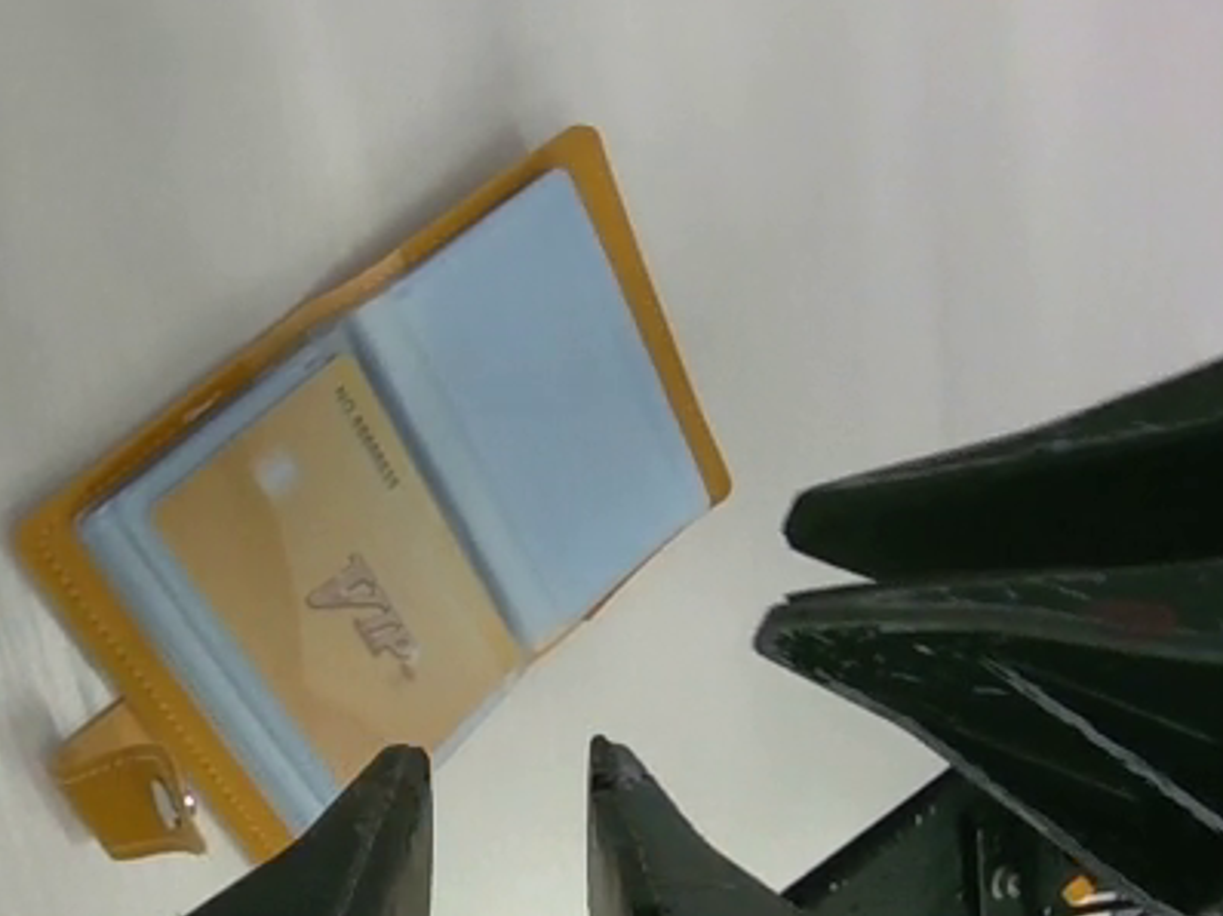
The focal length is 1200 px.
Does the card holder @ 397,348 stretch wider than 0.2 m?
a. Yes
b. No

b

